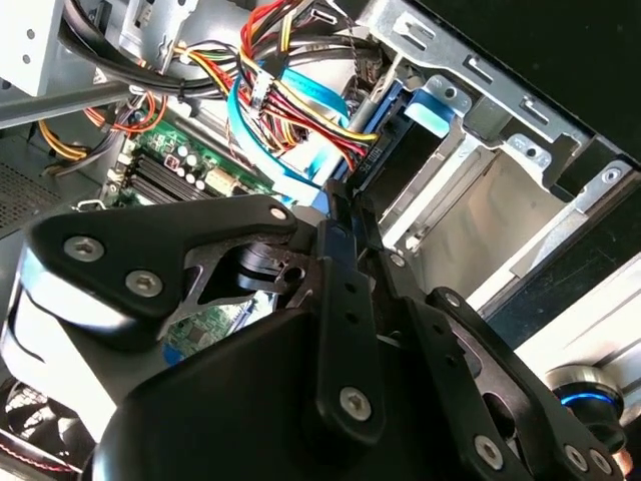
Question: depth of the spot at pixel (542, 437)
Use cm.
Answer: about 8 centimeters

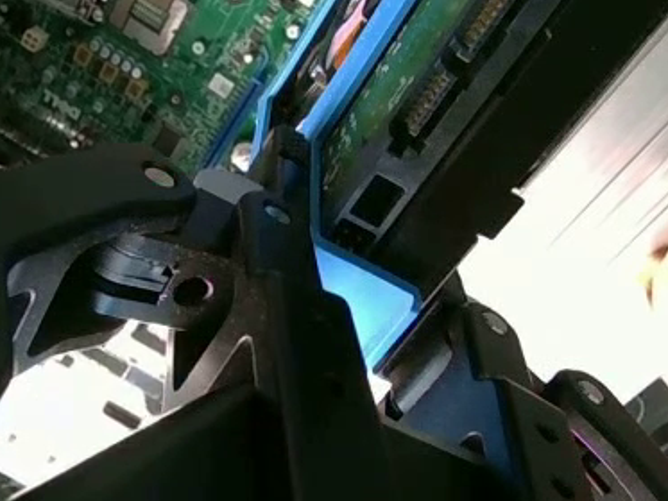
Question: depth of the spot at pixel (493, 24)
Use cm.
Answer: about 11 centimeters

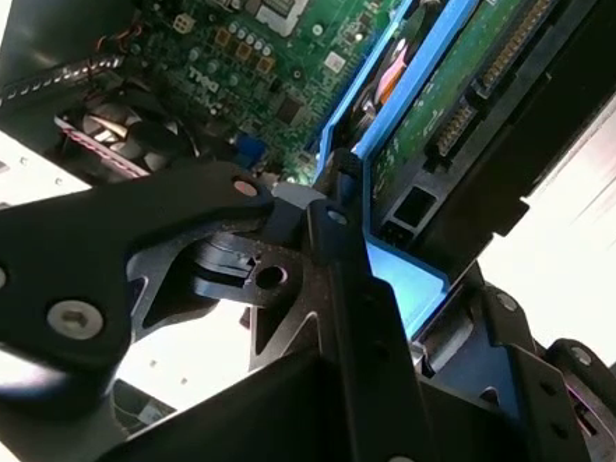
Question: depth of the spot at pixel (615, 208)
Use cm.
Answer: about 44 centimeters

